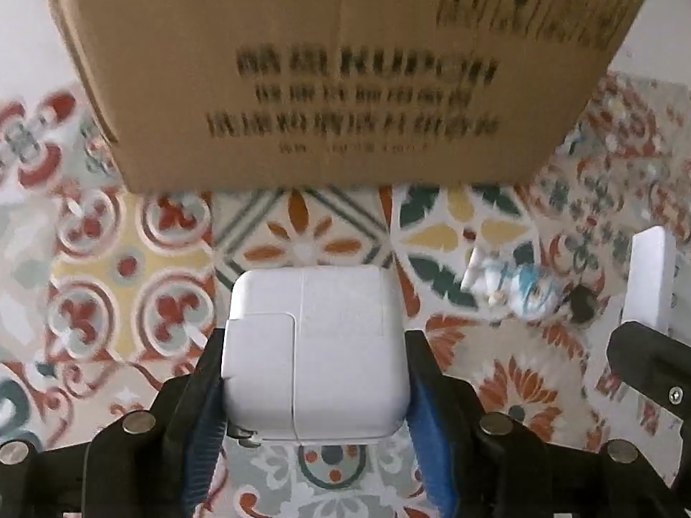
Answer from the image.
Q: What does the white charger seen at (315,368) measure across? [centimetres] Number only.
A: 4.1
Q: camera to the cardboard box seen at (271,13) distance pls
[centimetres] Number only.
A: 13.3
Q: Please tell me the depth of the white charger seen at (315,368) as seen from the camera. [centimetres] Number only.
A: 9.4
